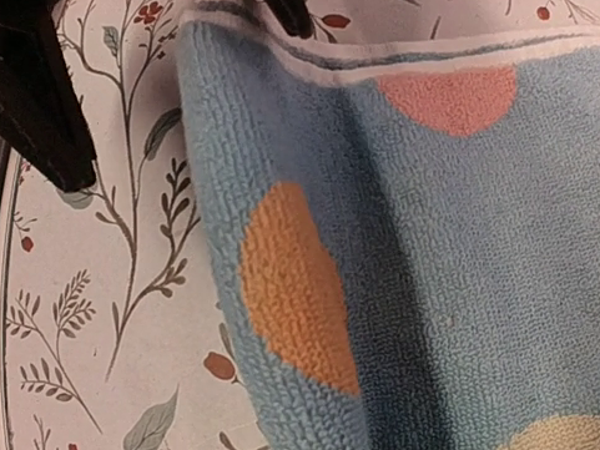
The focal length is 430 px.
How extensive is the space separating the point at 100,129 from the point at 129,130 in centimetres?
1.7

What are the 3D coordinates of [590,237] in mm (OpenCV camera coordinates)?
(79, 2, 98)

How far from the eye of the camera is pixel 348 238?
0.353 ft

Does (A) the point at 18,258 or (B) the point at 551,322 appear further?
(A) the point at 18,258

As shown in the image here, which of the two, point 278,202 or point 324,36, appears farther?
point 324,36

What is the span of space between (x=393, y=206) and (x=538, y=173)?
1.72 inches

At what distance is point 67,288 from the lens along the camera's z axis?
0.144 metres

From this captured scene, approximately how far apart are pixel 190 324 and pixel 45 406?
0.073 meters

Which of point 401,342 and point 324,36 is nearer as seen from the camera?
point 401,342

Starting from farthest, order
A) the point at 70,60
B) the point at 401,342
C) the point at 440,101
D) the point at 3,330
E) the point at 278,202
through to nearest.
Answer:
1. the point at 70,60
2. the point at 3,330
3. the point at 440,101
4. the point at 401,342
5. the point at 278,202

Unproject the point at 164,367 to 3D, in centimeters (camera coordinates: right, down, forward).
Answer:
(-4.4, 4.5, 12.6)

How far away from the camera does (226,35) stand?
0.092m

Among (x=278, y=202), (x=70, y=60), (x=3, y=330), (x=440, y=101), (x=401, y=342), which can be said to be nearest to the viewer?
(x=278, y=202)

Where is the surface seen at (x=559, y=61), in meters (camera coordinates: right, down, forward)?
(0.086, -0.057, 0.117)

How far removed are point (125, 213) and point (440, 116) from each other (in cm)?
11.3

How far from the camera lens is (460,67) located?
0.125m

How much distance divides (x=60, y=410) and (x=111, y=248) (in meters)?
0.064

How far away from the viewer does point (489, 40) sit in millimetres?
133

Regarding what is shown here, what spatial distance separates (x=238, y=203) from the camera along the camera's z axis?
0.077 meters

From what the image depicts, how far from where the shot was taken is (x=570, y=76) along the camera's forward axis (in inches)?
4.50

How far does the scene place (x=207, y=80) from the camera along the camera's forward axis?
0.086 metres

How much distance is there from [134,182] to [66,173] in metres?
0.053

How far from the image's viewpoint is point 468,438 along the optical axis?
8.8cm
